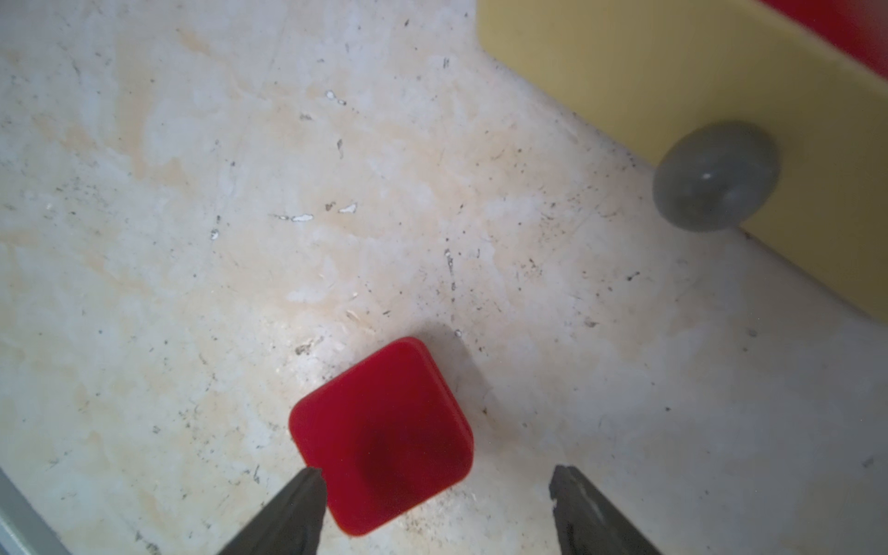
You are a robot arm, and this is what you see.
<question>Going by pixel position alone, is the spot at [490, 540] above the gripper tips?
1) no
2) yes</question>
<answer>1</answer>
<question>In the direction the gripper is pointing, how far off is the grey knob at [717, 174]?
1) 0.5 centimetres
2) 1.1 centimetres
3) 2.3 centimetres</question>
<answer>3</answer>
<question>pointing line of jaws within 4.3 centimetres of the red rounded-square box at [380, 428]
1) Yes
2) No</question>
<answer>1</answer>
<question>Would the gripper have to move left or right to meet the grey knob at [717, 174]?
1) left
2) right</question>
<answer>2</answer>
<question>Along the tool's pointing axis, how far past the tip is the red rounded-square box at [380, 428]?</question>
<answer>1.7 centimetres.</answer>
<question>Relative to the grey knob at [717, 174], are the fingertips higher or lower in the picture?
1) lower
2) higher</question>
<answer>1</answer>
